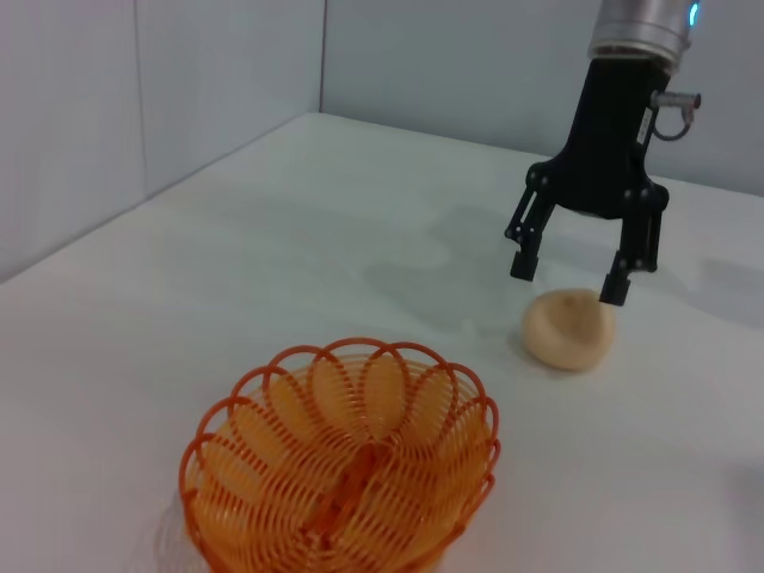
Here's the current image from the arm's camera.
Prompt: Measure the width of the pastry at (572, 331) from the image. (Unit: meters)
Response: 0.059

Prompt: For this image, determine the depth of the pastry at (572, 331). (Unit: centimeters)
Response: 47.9

